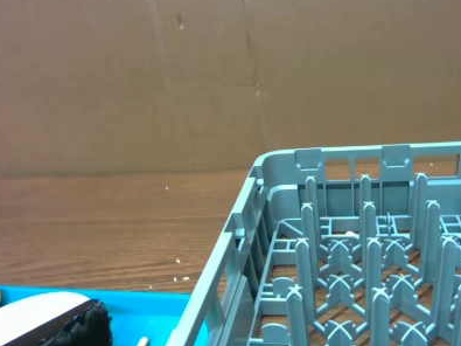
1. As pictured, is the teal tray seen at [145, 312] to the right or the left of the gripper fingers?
left
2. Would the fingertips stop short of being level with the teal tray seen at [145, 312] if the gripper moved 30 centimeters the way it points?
no
